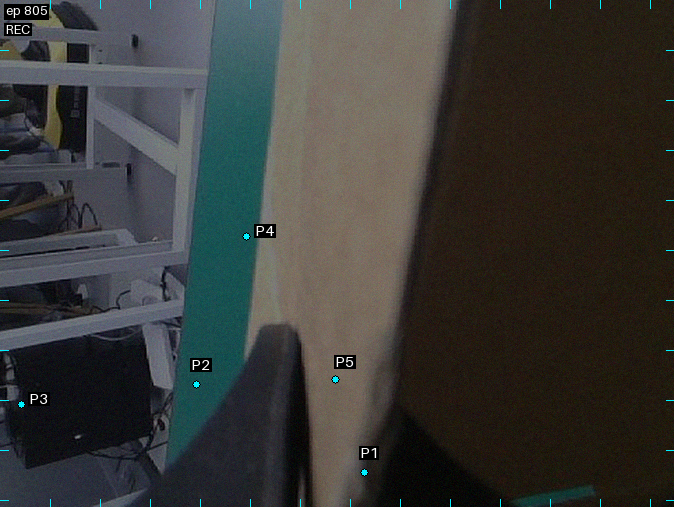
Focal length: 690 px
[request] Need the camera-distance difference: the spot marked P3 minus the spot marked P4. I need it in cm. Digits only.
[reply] 229.2
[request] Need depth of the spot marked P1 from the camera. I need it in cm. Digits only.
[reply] 7.5
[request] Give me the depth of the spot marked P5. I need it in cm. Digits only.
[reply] 9.6
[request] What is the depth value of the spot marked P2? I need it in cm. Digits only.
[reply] 65.2
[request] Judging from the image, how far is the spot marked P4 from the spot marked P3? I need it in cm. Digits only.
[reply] 266.5
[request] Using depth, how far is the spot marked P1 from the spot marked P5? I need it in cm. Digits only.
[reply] 2.2
